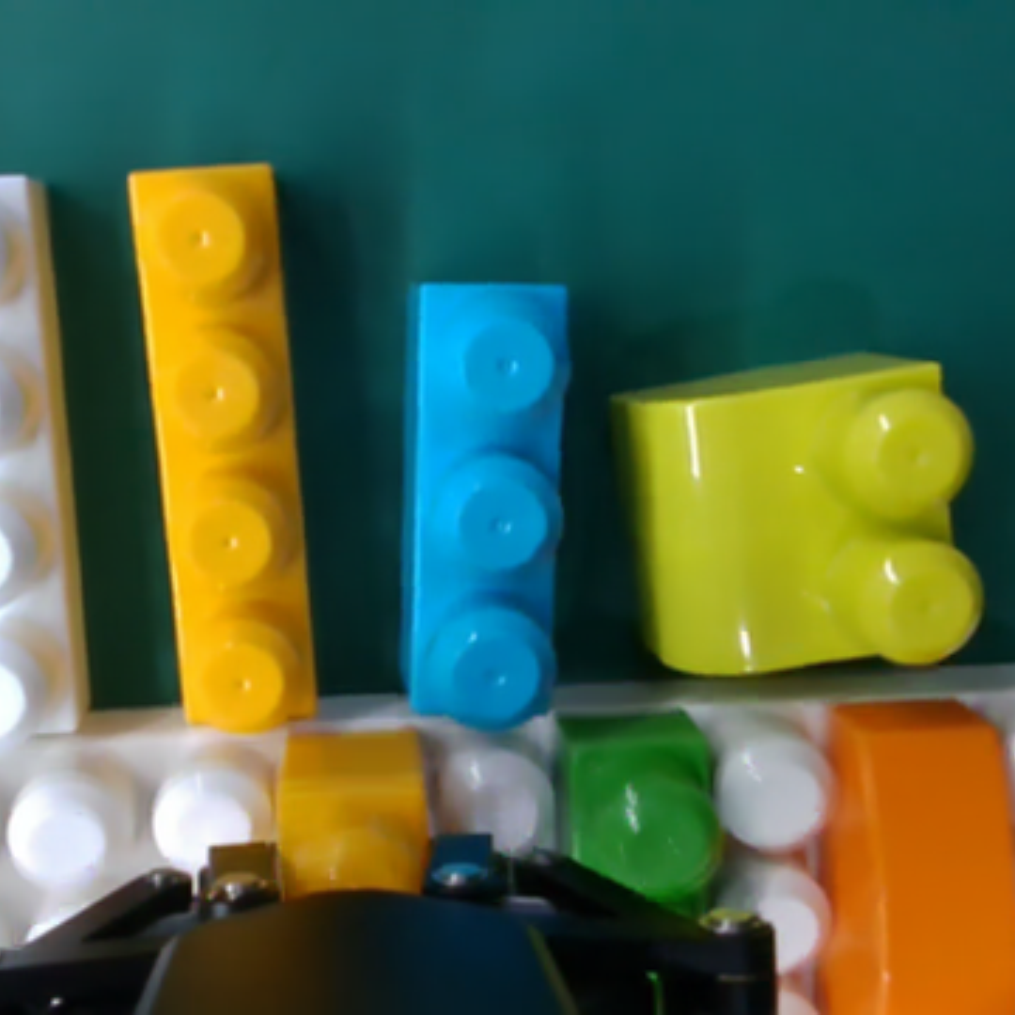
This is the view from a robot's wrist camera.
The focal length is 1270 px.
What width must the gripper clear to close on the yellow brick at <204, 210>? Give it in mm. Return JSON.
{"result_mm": 30}
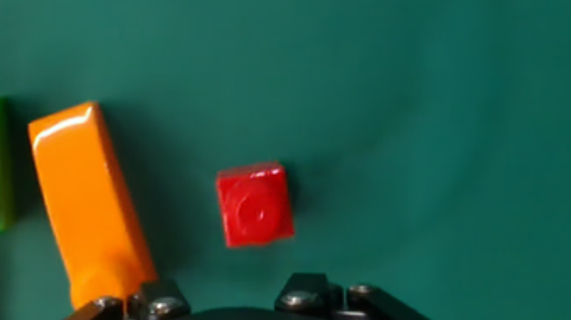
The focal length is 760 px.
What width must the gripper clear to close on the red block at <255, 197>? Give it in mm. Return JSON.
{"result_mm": 31}
